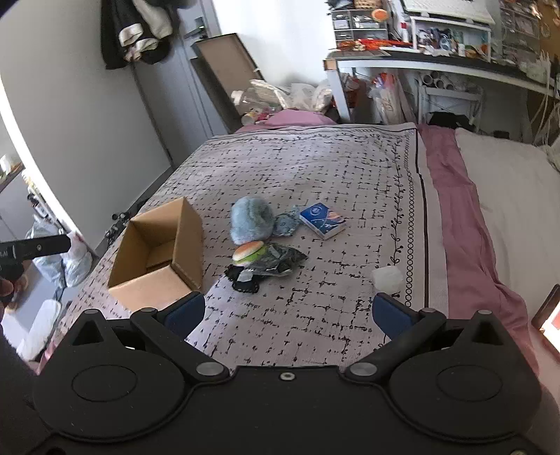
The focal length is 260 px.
Q: Say the depth of the black lacy scrap at [244, 280].
A: 16in
Q: i need the depth for the crumpled dark plastic bag at [280, 261]
A: 16in
Q: Is the patterned bedspread at [315, 174] or is the fluffy blue plush toy at [251, 224] the farther one from the camera?
A: The patterned bedspread
